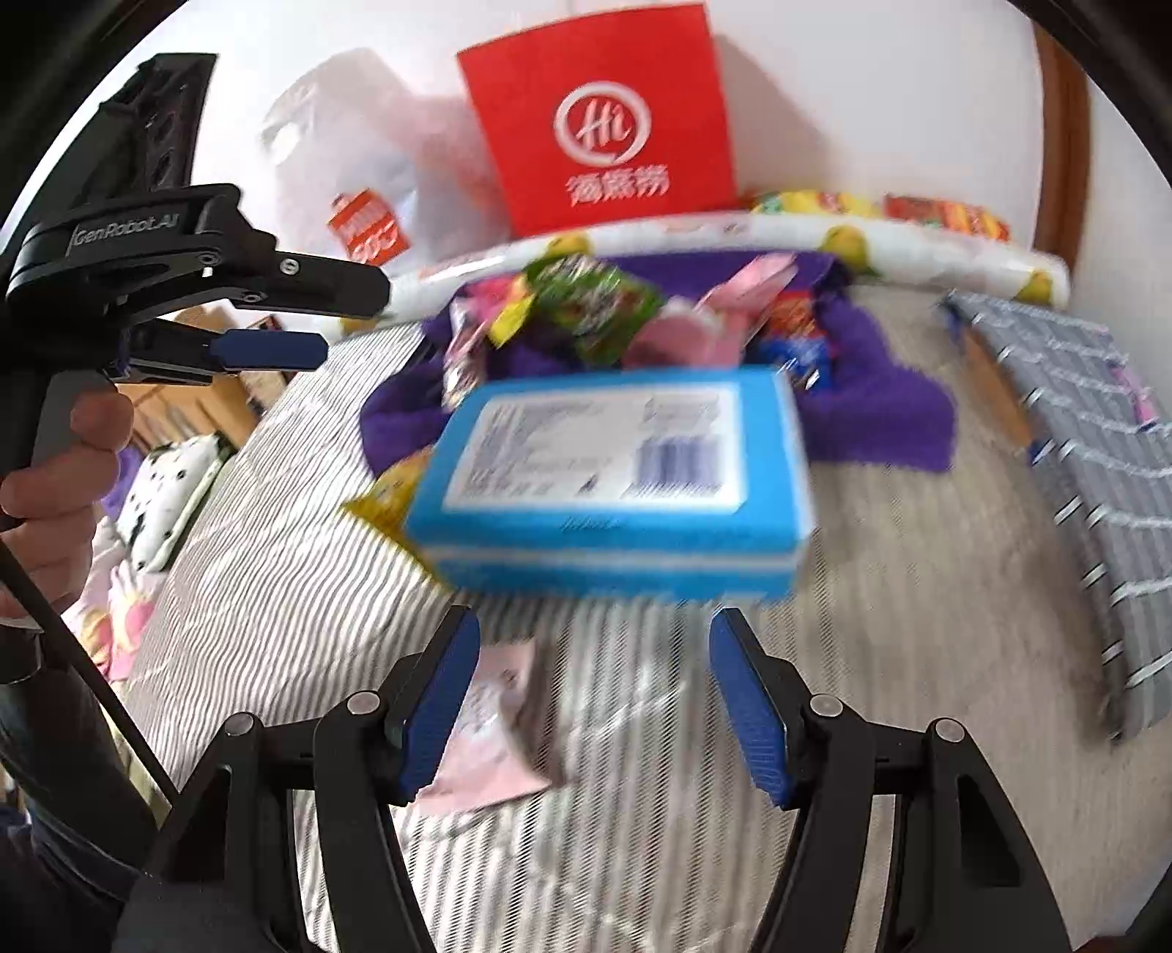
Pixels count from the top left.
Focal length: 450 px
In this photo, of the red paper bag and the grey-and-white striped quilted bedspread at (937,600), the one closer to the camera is the grey-and-white striped quilted bedspread.
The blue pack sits six inches from the camera.
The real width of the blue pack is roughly four inches.
